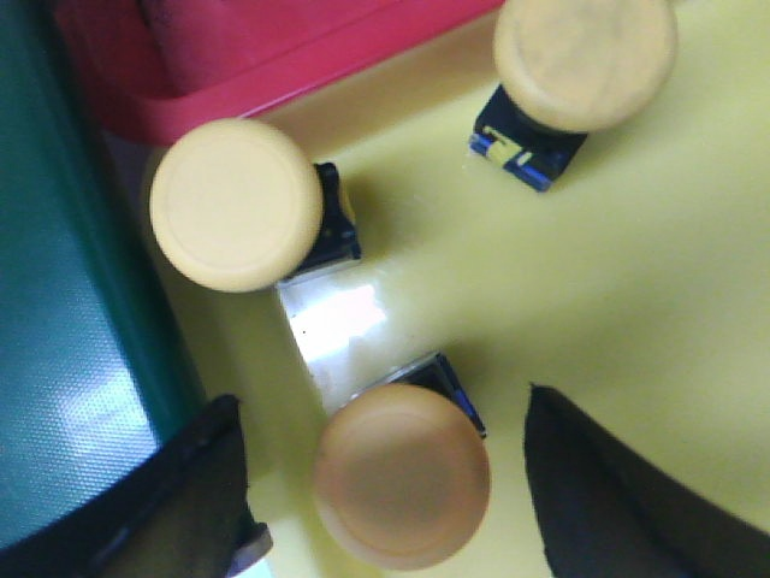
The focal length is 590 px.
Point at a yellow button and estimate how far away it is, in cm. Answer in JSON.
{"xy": [236, 199], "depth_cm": 13.0}
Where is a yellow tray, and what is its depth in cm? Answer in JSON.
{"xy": [614, 288], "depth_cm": 19.8}
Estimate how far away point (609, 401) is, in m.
0.196
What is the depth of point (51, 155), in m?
0.144
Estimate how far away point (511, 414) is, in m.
0.198
